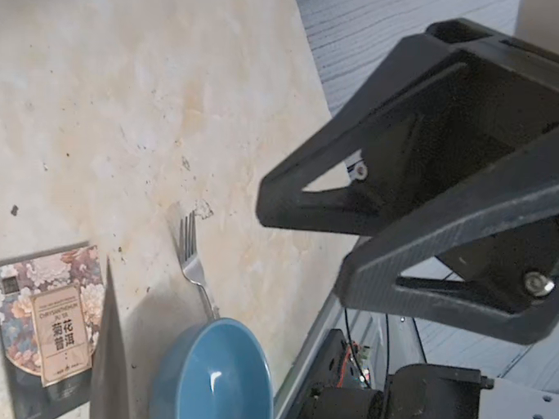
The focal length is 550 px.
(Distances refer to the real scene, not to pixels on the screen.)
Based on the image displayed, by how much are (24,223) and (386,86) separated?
0.665 feet

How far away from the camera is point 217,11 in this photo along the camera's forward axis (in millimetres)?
494

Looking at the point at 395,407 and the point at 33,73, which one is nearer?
the point at 33,73

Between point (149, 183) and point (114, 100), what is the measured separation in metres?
0.059

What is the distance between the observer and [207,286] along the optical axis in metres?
0.427

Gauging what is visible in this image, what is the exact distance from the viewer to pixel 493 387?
46.6 cm

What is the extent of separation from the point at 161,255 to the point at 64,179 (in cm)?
9.7

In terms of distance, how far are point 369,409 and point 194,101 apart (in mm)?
287

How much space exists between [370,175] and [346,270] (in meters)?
0.066

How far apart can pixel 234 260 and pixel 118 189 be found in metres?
0.142

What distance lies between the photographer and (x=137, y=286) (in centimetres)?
36.1

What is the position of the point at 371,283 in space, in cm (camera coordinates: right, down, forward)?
(2.1, 1.8, 15.1)

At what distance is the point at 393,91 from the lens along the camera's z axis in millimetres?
183

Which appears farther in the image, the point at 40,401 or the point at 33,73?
the point at 33,73

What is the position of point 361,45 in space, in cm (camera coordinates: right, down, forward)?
(7.9, -16.6, 67.2)

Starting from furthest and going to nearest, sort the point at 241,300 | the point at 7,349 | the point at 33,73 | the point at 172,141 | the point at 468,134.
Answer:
the point at 241,300
the point at 172,141
the point at 33,73
the point at 7,349
the point at 468,134

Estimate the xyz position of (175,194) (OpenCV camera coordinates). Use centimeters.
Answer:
(-7.9, -1.0, 40.9)

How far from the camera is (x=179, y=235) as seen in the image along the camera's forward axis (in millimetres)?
407

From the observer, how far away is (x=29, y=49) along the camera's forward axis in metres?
0.304

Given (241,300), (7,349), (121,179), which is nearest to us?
(7,349)

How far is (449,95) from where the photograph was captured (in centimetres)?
19.3

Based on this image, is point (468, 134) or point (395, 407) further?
point (395, 407)

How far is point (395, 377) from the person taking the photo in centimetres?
49.6
